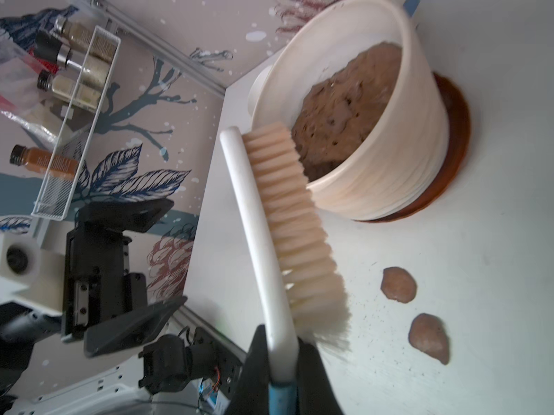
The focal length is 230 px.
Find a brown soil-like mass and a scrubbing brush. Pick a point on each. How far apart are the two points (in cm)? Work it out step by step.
Brown soil-like mass: pixel (427, 338), depth ≈ 26.9 cm
Scrubbing brush: pixel (300, 283), depth ≈ 8.9 cm
Offset across the image ≈ 19.8 cm
Depth offset = 26.9 - 8.9 = 18.0 cm
Total distance = sqrt(offset across the image^2 + depth offset^2) = sqrt(19.8^2 + 18.0^2) = 26.8 cm
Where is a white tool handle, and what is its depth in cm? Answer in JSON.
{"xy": [279, 327], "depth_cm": 7.6}
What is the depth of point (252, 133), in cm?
10.4
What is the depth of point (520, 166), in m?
0.246
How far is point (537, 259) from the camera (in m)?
0.223
